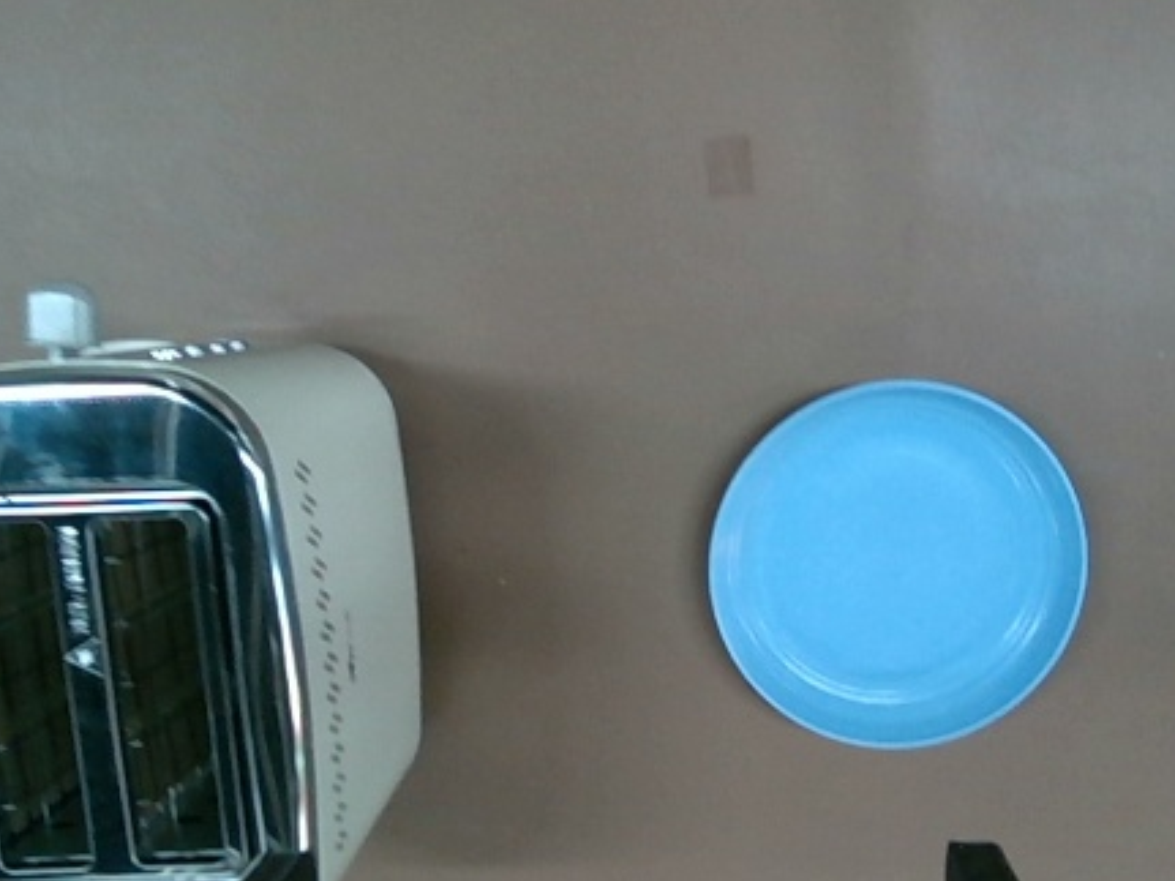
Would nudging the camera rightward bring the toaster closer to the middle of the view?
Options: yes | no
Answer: no
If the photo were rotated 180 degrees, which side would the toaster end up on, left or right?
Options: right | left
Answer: right
